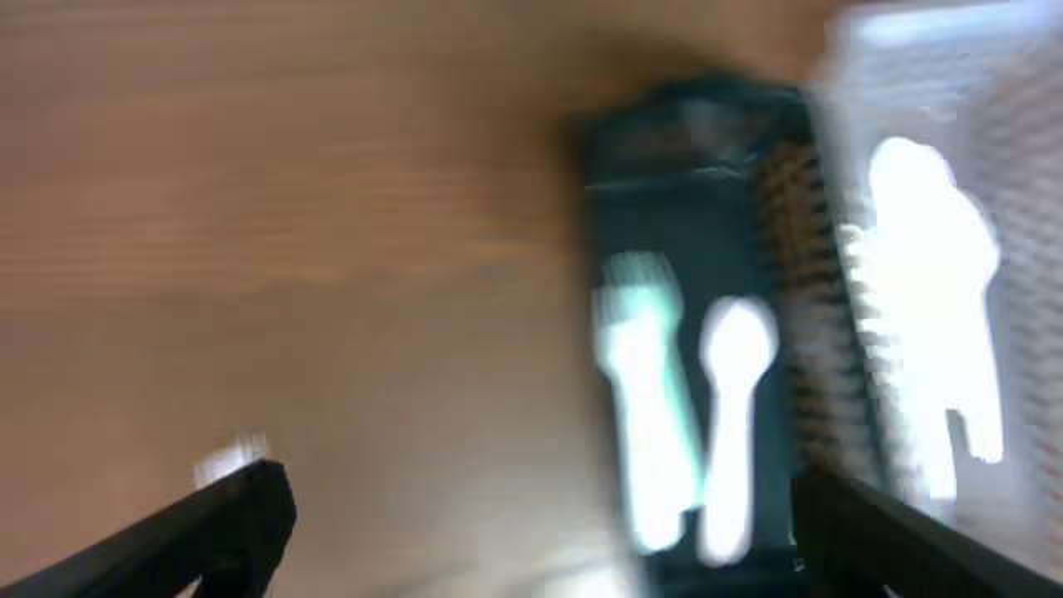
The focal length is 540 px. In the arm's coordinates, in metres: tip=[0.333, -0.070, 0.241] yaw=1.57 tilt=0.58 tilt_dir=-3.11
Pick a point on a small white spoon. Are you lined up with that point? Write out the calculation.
Small white spoon: at (739, 338)
Spot straight below the gripper: (541, 402)
Error right in the picture ≈ 0.125 m
Error up in the picture ≈ 0.042 m
Picture right, in the arm's axes = (cos(yaw), sin(yaw)) = (cos(1.57), sin(1.57)) = (0.001, 1.000)
Picture up, in the arm's axes = (-sin(yaw), cos(yaw)) = (-1.000, 0.001)
Move = error right · picture right + error up · picture up = 0.125 · (0.001, 1.000) + 0.042 · (-1.000, 0.001) = (-0.042, 0.125) m
Goal = tip + move = (0.333, -0.070) + (-0.042, 0.125) = (0.291, 0.055) m
Distance to move = √((-0.042)² + 0.125²) = 0.132 m
Lined up (within 0.02 m)? 0.132 ≥ 0.02, so no
